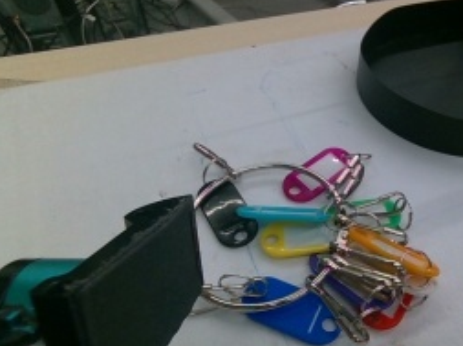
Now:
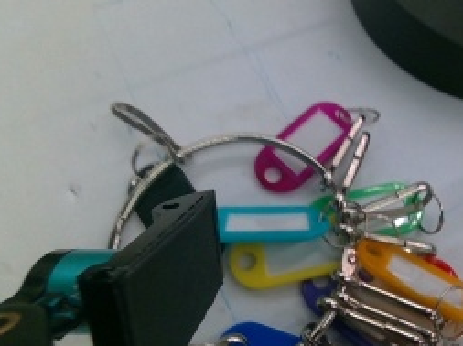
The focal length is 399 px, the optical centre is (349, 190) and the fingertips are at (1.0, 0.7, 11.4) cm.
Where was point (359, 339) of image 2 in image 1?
[347, 291]
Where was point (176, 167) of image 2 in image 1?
[230, 182]
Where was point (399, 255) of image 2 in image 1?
[379, 236]
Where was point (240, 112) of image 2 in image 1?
[275, 154]
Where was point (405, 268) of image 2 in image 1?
[382, 243]
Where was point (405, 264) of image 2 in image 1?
[382, 241]
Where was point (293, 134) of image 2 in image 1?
[311, 165]
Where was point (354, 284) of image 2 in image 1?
[343, 251]
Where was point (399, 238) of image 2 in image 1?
[381, 229]
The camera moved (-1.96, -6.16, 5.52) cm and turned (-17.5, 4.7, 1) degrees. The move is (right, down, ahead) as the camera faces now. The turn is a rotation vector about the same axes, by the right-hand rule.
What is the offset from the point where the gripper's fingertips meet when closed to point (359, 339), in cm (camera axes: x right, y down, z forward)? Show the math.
Match in image 1: (347, 291)
Lens distortion: small
With the camera's turn undone = (347, 291) rotated by (17.5, -4.7, -1) degrees = (315, 167)
Parallax in y = 167 - 339 = -172 px
Pixels from centre = 167 - 190 = -23 px
Depth = (focal length × move down - pixels from centre × move ahead) / parallax = (399 × (-6.16) - (-23) × 5.52) / (-172) = (-2457.84 - (-126.96)) / (-172) = -2330.88 / (-172) = 13.6 cm
Right of the camera = (x - centre x) × depth / focal length = (359 - 349) × 13.6 / 399 = 0.3 cm
Down from the camera = (y - centre y) × depth / focal length = (339 - 190) × 13.6 / 399 = 5.1 cm
From the fingertips = (right, down, depth) - fingertips = (0.3, 5.1, 13.6) - (1.0, 0.7, 11.4) = (-0.7, 4.4, 2.2) cm
If I closed now, would that point be between the fingertips? no
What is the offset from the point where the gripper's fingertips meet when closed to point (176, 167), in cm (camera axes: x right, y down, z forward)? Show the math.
Match in image 1: (230, 182)
Lens distortion: small
With the camera's turn undone = (230, 182) rotated by (17.5, -4.7, -1) degrees = (184, 56)
Parallax in y = 56 - 167 = -111 px
Pixels from centre = 56 - 190 = -134 px
Depth = (focal length × move down - pixels from centre × move ahead) / parallax = (399 × (-6.16) - (-134) × 5.52) / (-111) = (-2457.84 - (-739.68)) / (-111) = -1718.16 / (-111) = 15.5 cm
Right of the camera = (x - centre x) × depth / focal length = (176 - 349) × 15.5 / 399 = -6.7 cm
Down from the camera = (y - centre y) × depth / focal length = (167 - 190) × 15.5 / 399 = -0.9 cm
From the fingertips = (right, down, depth) - fingertips = (-6.7, -0.9, 15.5) - (1.0, 0.7, 11.4) = (-7.7, -1.6, 4.1) cm
If I closed now, would that point be between the fingertips? no
